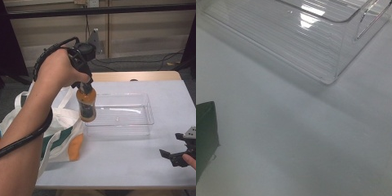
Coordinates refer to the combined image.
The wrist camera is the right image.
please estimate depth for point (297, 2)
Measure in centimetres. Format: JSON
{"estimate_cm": 30.3}
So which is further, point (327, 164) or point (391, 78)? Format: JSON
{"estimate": "point (391, 78)"}
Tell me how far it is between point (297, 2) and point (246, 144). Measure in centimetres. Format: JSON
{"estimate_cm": 23.6}
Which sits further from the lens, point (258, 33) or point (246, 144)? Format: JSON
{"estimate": "point (258, 33)"}
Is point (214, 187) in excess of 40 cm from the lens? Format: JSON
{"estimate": false}
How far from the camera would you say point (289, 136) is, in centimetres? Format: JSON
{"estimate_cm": 17.7}
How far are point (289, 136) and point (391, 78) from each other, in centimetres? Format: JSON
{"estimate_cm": 12.5}
